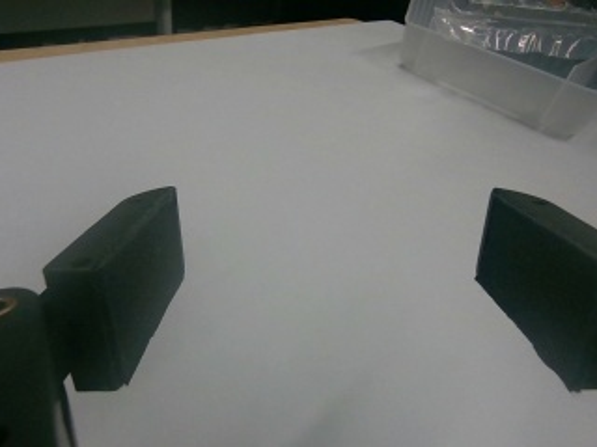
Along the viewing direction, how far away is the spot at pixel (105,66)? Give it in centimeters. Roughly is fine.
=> 35 cm
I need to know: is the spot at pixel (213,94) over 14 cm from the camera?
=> Yes
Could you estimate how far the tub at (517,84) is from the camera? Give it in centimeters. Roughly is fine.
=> 41 cm
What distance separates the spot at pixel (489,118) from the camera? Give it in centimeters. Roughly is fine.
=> 41 cm
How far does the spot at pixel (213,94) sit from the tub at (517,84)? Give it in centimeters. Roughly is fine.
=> 30 cm
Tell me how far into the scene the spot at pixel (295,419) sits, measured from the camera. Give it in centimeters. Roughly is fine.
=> 15 cm
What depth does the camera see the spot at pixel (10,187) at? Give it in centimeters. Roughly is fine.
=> 22 cm
